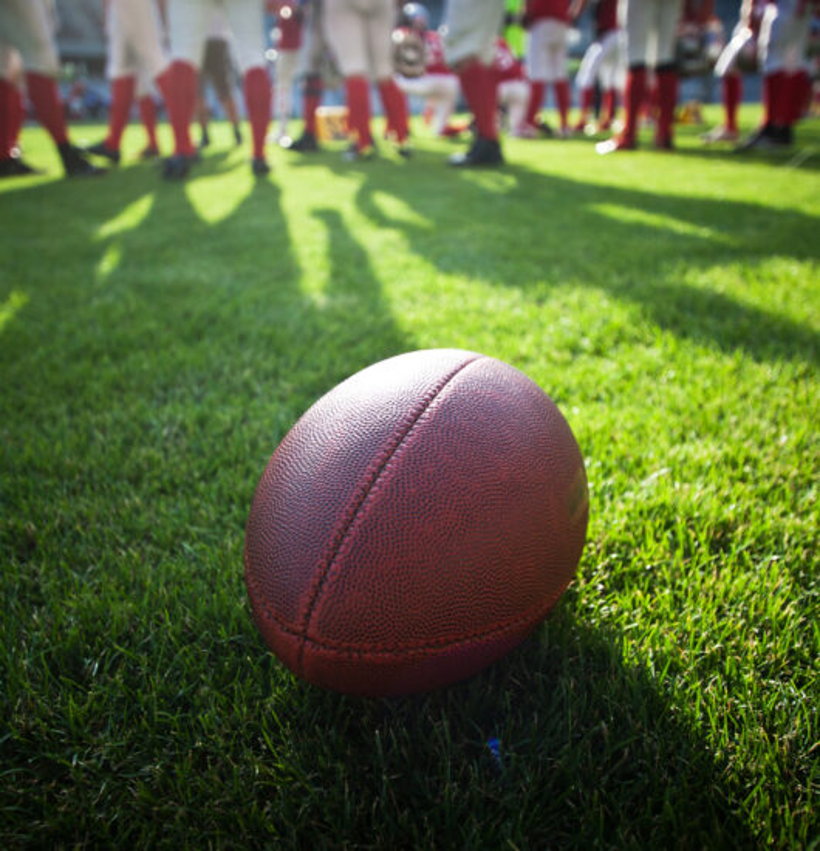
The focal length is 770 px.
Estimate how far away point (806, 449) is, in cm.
134.1
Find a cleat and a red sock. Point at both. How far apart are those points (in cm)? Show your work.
Cleat: at (478, 155), depth ≈ 343.3 cm
Red sock: at (180, 102), depth ≈ 296.2 cm
Offset in the image plane ≈ 118.6 cm
Depth offset = 343.3 - 296.2 = 47.1 cm
Straight-line distance = √(offset in the image plane² + depth offset²) = √(118.6² + 47.1²) = 127.6 cm
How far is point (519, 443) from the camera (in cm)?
108.9
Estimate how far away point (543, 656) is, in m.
1.113
